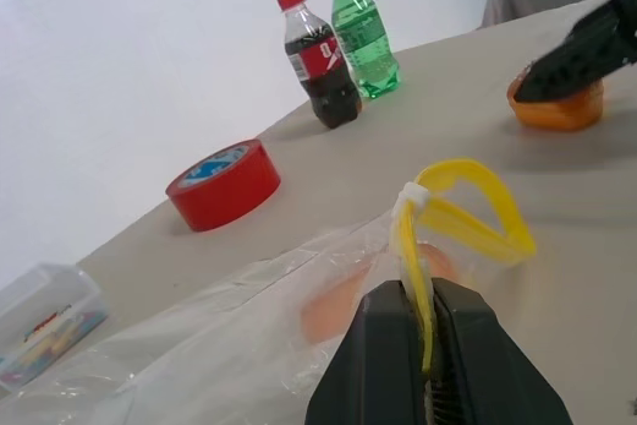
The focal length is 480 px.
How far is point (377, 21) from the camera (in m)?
0.585
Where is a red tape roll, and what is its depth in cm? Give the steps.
Location: (229, 183)
Endpoints: (179, 211), (271, 161)
Size in the image = sqrt((271 - 179)^2 + (211 - 161)^2) = 105 px
Physical size ≈ 10.6 cm
Depth = focal length * physical size / size in the image = 480 * 10.6 / 105 = 48.5 cm
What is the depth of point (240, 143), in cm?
53.5
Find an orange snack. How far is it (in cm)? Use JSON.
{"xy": [580, 112], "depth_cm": 32.3}
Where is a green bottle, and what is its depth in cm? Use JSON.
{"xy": [357, 21], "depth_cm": 57.1}
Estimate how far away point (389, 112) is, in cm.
56.4
